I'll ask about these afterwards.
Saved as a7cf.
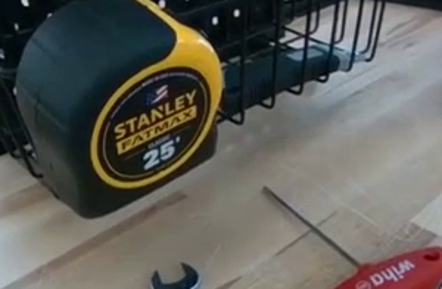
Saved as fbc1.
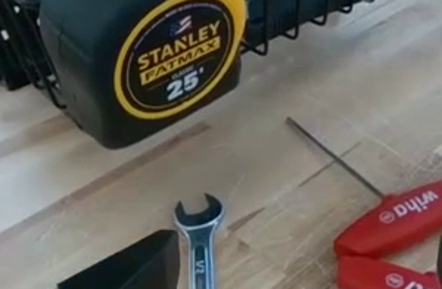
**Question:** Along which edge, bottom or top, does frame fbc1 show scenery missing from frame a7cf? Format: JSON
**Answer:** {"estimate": "bottom"}

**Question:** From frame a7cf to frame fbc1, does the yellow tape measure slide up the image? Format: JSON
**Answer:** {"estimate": "yes"}

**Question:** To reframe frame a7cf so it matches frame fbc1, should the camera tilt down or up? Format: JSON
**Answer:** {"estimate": "down"}

